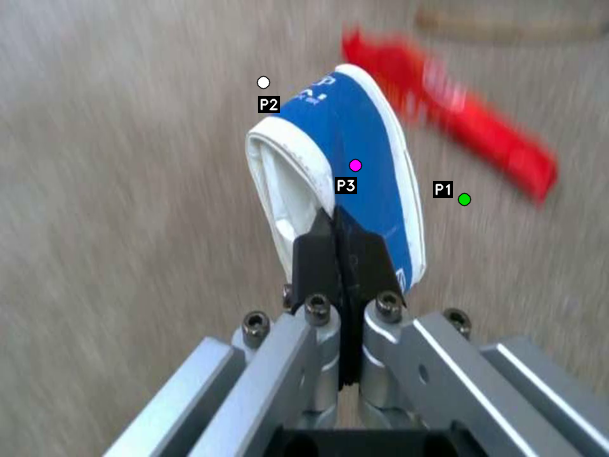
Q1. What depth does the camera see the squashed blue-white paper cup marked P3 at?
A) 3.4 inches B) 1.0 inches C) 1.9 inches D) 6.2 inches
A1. D) 6.2 inches

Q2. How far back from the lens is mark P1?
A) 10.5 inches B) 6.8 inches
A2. A) 10.5 inches

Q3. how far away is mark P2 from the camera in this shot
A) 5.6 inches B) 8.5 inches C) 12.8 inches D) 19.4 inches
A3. C) 12.8 inches

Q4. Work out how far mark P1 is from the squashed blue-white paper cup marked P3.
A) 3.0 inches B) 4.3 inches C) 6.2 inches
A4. C) 6.2 inches

